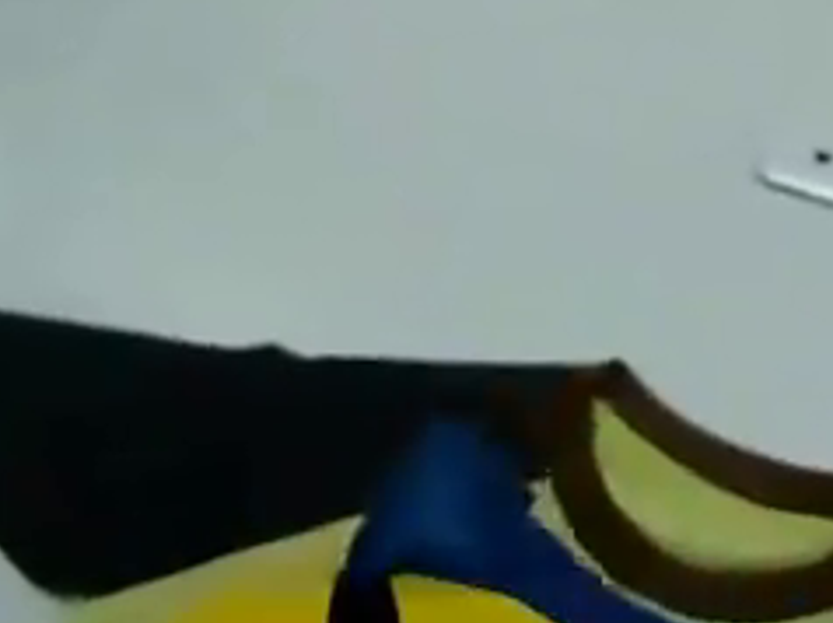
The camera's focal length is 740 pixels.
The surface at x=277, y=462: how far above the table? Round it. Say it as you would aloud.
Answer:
Zero centimetres
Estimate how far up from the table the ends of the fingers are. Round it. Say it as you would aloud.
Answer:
Twelve centimetres
